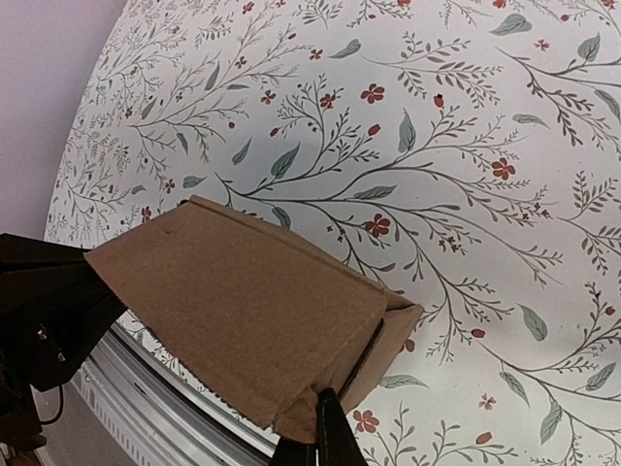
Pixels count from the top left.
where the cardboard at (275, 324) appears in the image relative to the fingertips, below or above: above
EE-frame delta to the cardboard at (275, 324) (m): left 0.011, up 0.028 and forward 0.005
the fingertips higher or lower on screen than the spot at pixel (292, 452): higher
